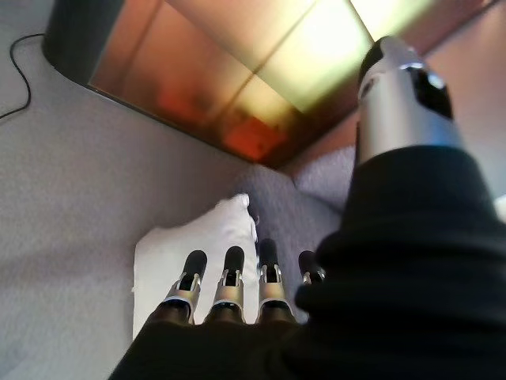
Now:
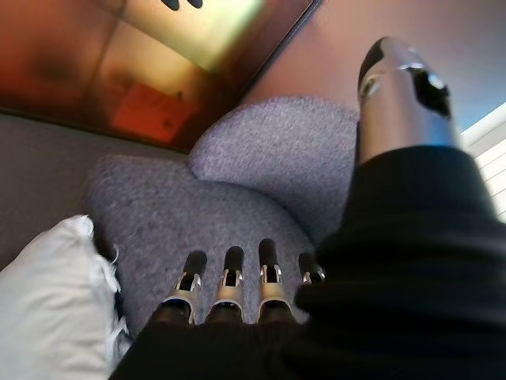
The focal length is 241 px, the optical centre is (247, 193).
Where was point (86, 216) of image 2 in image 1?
[247, 194]
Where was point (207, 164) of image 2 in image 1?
[306, 181]
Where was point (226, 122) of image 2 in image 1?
[327, 154]
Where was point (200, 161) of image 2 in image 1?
[302, 177]
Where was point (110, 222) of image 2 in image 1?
[257, 202]
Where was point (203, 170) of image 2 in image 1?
[302, 184]
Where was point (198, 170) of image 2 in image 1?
[299, 184]
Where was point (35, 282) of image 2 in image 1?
[228, 222]
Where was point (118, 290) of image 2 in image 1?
[257, 240]
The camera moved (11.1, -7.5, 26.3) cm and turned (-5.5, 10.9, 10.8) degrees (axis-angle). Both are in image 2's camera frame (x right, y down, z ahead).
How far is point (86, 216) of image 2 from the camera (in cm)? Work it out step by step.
Same point in image 1: (247, 194)
Lens distortion: small
With the camera's turn undone = (247, 194) rotated by (5.5, -10.9, -10.8) degrees = (199, 175)
Parallax in x = 199 - 86 = 113 px
Pixels from centre = 199 - 247 = -48 px
Depth = (focal length * move right - pixels from centre * move ahead) / parallax = (241 * 11.1 - (-48) * 26.3) / 113 = (2675.1 - (-1262.4)) / 113 = 3937.5 / 113 = 34.8 cm
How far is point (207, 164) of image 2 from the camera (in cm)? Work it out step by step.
Same point in image 1: (306, 181)
Lens distortion: small
With the camera's turn undone = (306, 181) rotated by (5.5, -10.9, -10.8) degrees = (254, 152)
Parallax in x = 254 - 207 = 47 px
Pixels from centre = 254 - 247 = 7 px
Depth = (focal length * move right - pixels from centre * move ahead) / parallax = (241 * 11.1 - 7 * 26.3) / 47 = (2675.1 - 184.1) / 47 = 2491 / 47 = 53.0 cm
